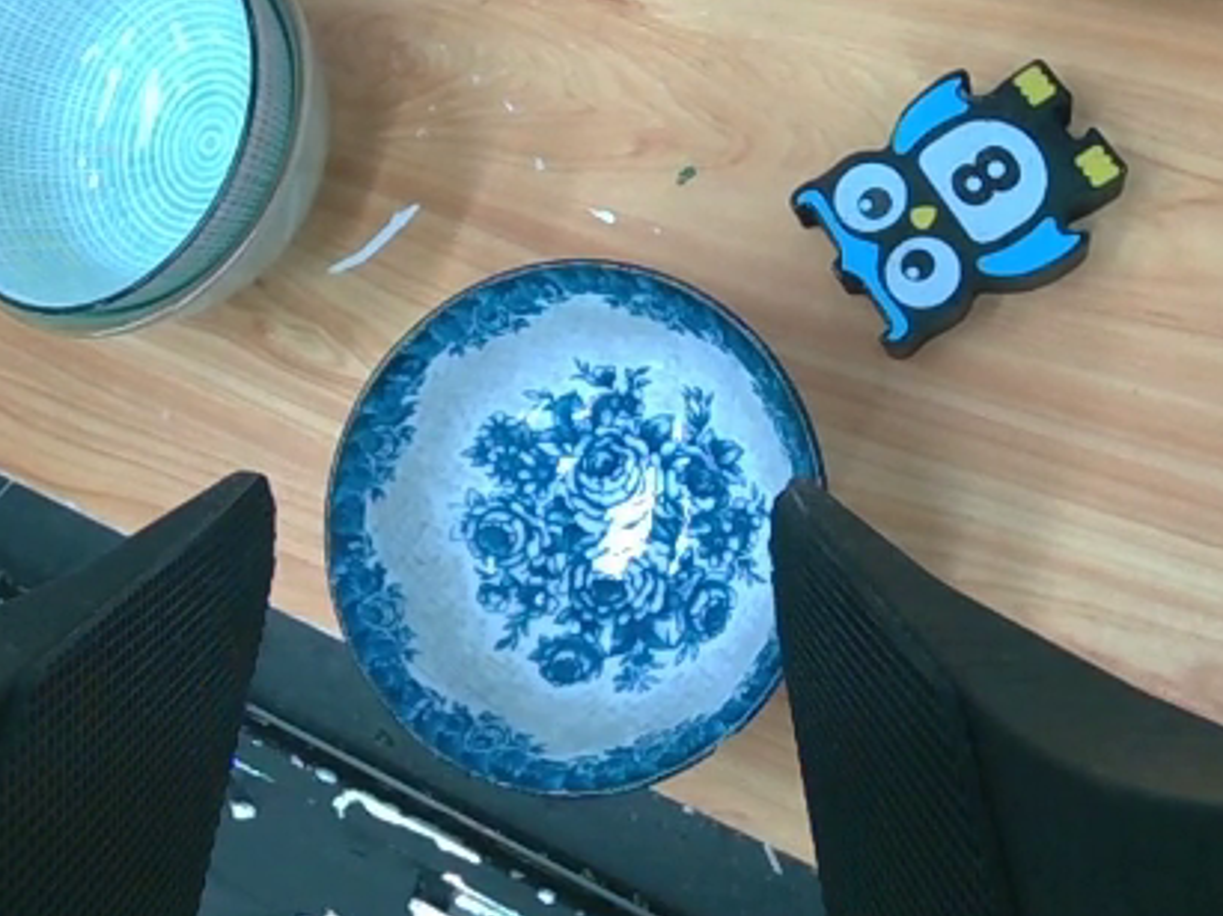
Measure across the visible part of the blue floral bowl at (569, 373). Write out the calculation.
Real span ≈ 11.9 cm
Edges: (510, 785), (623, 262)
Apparent span = sqrt((623 - 510)^2 + (785 - 262)^2) = 535 px
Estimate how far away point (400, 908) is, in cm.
34.1
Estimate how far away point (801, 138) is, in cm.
34.3
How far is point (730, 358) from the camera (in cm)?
29.0
